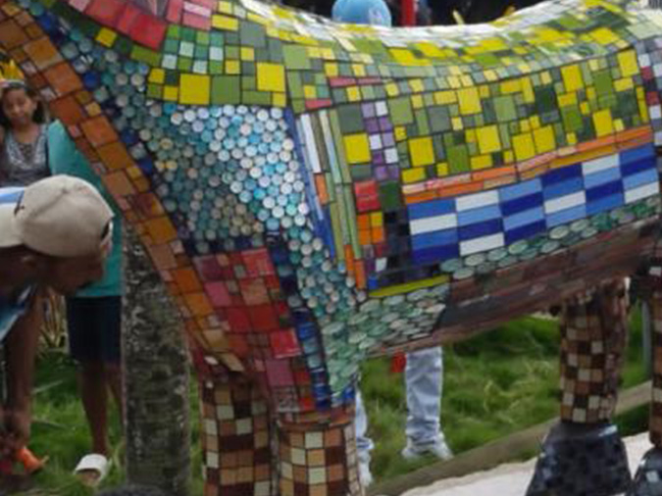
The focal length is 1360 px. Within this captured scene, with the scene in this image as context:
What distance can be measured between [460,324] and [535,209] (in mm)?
339

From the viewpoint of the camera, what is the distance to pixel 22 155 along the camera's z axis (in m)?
6.46

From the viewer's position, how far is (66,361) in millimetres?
6734

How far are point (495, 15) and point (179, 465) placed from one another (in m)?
12.0

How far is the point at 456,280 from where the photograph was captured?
2964mm

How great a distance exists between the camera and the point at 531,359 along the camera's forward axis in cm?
638

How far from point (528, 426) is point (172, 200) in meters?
3.01

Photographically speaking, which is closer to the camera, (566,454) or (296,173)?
(296,173)

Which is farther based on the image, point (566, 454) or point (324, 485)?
point (566, 454)

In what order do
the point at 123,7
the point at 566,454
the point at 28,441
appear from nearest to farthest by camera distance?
the point at 123,7 → the point at 566,454 → the point at 28,441

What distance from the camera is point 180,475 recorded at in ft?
13.7

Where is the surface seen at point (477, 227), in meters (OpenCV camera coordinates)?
(0.31, -0.04, 2.93)

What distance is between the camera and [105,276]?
5.14 m

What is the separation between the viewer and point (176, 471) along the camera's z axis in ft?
13.7

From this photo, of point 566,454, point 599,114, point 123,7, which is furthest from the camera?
point 566,454

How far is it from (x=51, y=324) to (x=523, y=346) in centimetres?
233

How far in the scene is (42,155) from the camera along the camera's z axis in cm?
649

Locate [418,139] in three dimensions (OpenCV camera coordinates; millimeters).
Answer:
(183, -227, 2859)

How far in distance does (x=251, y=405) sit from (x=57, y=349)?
3913 mm

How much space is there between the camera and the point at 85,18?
260 cm

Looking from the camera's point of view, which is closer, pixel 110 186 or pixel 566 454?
pixel 110 186

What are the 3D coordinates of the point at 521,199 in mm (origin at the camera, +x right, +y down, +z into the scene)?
(417, -106, 2978)

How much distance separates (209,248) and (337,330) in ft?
1.03
